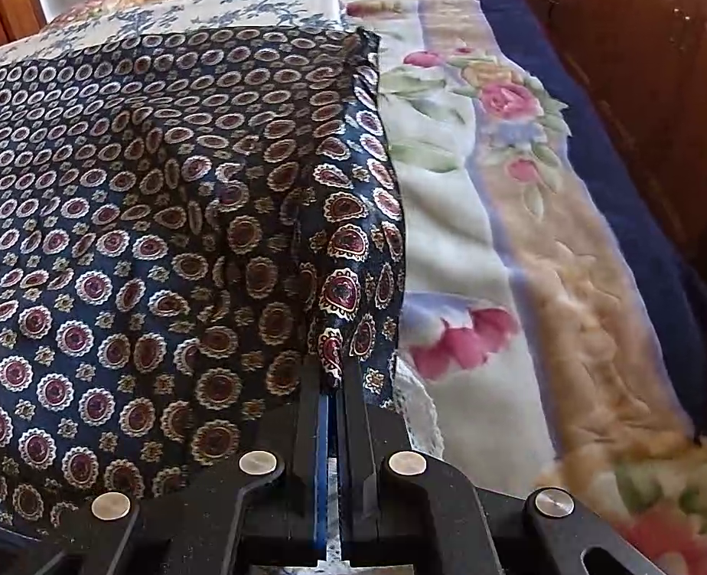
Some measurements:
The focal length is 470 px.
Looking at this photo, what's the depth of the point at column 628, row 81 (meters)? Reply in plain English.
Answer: The camera is 1.263m from the point at column 628, row 81.
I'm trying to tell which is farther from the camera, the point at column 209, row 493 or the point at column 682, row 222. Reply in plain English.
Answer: The point at column 682, row 222, it's more distant.
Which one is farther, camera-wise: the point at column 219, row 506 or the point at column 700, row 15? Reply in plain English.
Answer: The point at column 700, row 15.
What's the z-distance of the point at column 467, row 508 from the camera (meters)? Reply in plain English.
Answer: About 0.071m.
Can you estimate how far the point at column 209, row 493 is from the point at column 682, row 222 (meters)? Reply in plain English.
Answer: Estimated: 1.454m.
